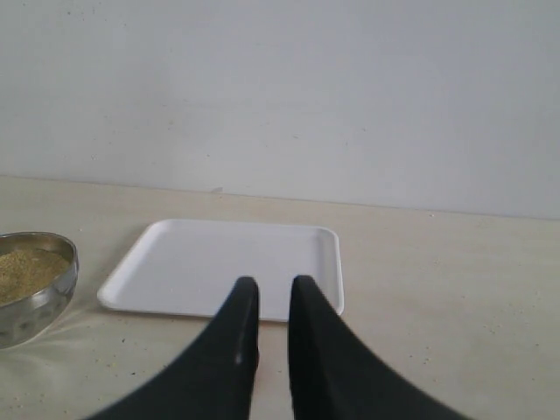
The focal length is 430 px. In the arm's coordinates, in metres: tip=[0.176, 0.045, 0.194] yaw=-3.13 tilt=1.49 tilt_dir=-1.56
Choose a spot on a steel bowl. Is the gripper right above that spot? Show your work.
Steel bowl: at (35, 298)
Where the gripper would land: below the image
Error right in the image ≈ -0.206 m
Error up in the image ≈ 0.206 m
Image right, in the arm's axes = (cos(yaw), sin(yaw)) = (cos(-3.13), sin(-3.13)) = (-1.000, -0.012)
Image up, in the arm's axes = (-sin(yaw), cos(yaw)) = (0.012, -1.000)
Move = error right · image right + error up · image up = -0.206 · (-1.000, -0.012) + 0.206 · (0.012, -1.000) = (0.208, -0.204) m
New position = tip + move = (0.176, 0.045) + (0.208, -0.204) = (0.384, -0.159) m
Distance to move = √(0.208² + (-0.204)²) = 0.291 m
Lined up (within 0.02 m)? 0.291 ≥ 0.02, so no
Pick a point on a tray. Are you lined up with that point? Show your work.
Tray: at (220, 263)
Where the gripper would land: below the image
Error right in the image ≈ -0.068 m
Error up in the image ≈ 0.349 m
Image right, in the arm's axes = (cos(yaw), sin(yaw)) = (cos(-3.13), sin(-3.13)) = (-1.000, -0.012)
Image up, in the arm's axes = (-sin(yaw), cos(yaw)) = (0.012, -1.000)
Move = error right · image right + error up · image up = -0.068 · (-1.000, -0.012) + 0.349 · (0.012, -1.000) = (0.072, -0.348) m
New position = tip + move = (0.176, 0.045) + (0.072, -0.348) = (0.248, -0.303) m
Distance to move = √(0.072² + (-0.348)²) = 0.355 m
Lined up (within 0.02 m)? 0.355 ≥ 0.02, so no
